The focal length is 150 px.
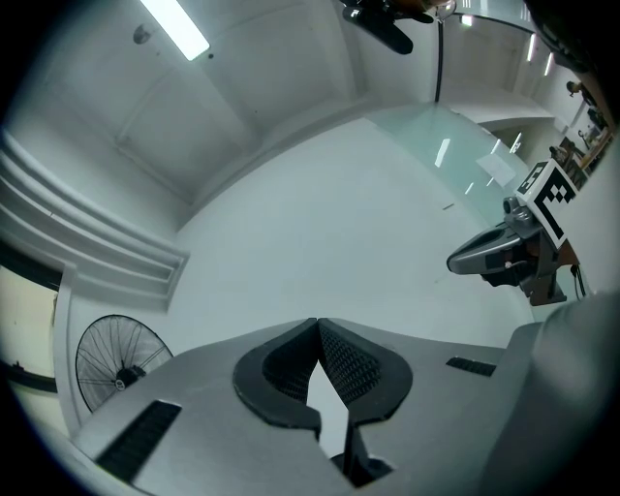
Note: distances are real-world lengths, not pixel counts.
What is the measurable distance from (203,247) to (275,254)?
78.8cm

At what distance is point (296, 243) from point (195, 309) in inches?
38.03

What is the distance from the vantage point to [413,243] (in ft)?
1.910

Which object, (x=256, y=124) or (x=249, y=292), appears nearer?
(x=249, y=292)

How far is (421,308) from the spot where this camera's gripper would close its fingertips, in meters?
0.601

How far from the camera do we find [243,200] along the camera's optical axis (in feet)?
3.654

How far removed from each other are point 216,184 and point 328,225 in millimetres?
1803

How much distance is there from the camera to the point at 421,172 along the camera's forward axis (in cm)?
67.4

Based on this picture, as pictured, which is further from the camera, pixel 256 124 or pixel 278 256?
pixel 256 124

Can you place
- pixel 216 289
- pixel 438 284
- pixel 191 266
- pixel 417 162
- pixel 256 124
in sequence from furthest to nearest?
pixel 256 124 > pixel 191 266 > pixel 216 289 > pixel 417 162 > pixel 438 284

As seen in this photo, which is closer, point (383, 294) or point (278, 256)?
point (383, 294)

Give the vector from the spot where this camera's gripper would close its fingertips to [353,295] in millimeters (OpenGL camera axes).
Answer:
(166, -154, -491)

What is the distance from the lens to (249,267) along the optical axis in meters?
0.843

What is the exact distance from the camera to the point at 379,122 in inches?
36.22

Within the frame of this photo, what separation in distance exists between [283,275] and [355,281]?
0.362 metres

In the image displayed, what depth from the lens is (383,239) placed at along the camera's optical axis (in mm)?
637

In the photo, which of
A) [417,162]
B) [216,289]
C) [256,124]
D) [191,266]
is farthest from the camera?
[256,124]

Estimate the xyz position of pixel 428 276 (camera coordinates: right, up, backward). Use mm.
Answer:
(485, -121, -514)

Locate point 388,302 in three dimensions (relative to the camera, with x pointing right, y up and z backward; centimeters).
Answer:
(31.2, -22.6, -54.0)

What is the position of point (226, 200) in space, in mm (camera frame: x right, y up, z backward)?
(-811, 449, -1226)

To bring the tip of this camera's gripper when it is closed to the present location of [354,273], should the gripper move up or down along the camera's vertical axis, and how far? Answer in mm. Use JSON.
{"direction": "down", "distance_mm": 62}

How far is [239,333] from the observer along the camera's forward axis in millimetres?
713

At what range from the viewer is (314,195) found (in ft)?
2.846

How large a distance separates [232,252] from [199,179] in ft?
5.439

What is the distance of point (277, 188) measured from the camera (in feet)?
3.309

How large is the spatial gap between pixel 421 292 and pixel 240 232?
1.107 m

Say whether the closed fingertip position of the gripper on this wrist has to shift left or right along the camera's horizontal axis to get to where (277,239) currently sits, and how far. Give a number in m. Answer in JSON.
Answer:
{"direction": "left", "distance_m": 0.214}
